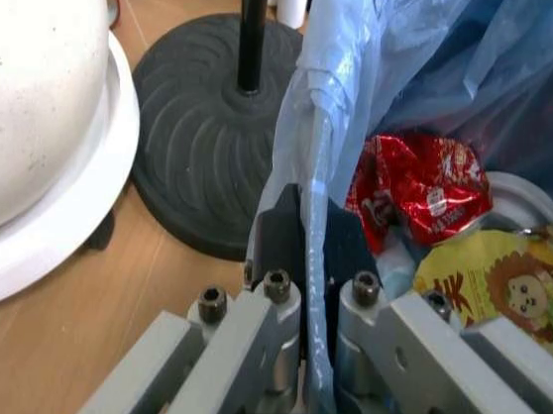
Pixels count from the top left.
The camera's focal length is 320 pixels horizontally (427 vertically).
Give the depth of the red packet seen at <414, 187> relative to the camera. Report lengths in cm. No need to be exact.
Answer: Somewhere near 20 cm.
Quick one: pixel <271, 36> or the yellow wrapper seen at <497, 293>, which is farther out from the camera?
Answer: Pixel <271, 36>, it's more distant.
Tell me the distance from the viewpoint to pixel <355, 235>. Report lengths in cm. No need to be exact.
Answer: That's 11 cm.
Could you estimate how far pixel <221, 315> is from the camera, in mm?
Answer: Around 91 mm.
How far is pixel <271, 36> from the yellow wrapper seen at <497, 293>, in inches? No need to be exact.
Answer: Around 21 in.
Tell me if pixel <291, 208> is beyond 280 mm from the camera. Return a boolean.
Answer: False
